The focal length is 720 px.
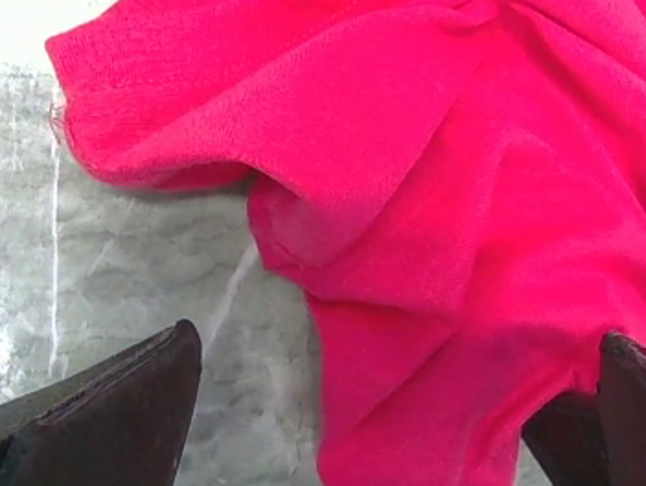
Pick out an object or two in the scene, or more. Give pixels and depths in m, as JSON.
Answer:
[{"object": "magenta t-shirt", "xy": [575, 89], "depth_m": 0.203}]

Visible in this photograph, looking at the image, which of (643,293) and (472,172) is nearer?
(472,172)

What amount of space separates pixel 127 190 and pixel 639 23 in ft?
0.486

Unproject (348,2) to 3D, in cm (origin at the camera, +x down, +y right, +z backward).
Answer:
(-6.3, 0.7, -19.2)

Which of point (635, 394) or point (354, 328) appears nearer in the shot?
point (635, 394)

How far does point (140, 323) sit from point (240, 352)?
27 mm

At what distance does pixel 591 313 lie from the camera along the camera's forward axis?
0.204m

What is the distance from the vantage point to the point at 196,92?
183mm

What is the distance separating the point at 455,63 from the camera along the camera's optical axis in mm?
193

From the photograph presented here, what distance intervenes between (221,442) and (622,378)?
12.0 cm

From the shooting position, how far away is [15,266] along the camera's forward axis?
0.611ft

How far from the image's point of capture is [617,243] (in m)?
0.208

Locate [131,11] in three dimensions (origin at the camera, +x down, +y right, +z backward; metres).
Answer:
(-0.056, -0.046, -0.183)

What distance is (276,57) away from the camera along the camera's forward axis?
7.37 inches

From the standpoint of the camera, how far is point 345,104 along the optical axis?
17.5cm

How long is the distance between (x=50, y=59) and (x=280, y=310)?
0.085 metres

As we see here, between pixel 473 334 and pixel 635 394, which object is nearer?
pixel 635 394

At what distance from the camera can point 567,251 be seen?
20.4 centimetres
